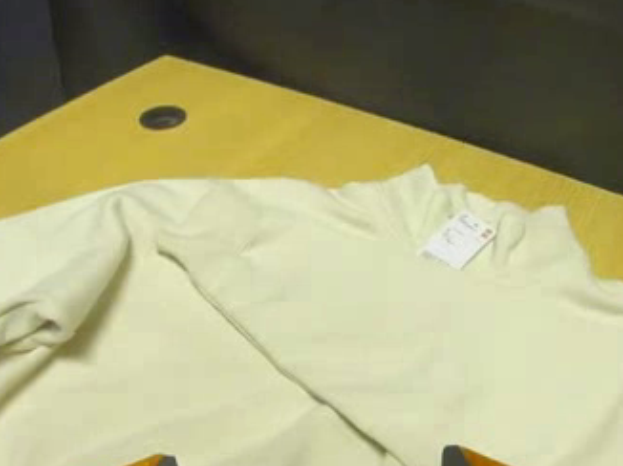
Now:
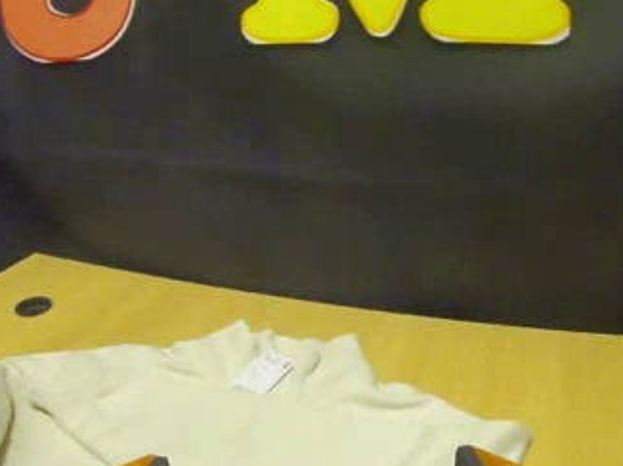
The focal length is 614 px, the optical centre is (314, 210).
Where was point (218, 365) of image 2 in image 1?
[401, 222]
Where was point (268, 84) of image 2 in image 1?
out of view
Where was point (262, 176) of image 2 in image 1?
[482, 4]
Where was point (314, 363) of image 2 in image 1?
[518, 237]
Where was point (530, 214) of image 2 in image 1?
out of view
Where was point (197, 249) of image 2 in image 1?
[377, 79]
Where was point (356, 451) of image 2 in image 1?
[575, 366]
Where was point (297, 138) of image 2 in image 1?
out of view
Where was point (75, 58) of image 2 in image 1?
out of view
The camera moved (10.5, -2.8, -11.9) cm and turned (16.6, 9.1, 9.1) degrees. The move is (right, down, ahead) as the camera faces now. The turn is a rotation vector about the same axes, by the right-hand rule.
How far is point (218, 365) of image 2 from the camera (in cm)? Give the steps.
Same point in image 1: (401, 222)
Lens distortion: too large to triangulate
Depth ≈ 60.3 cm
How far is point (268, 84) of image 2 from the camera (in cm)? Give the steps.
Same point in image 1: out of view, so can't triangulate
Depth ≈ 66.9 cm
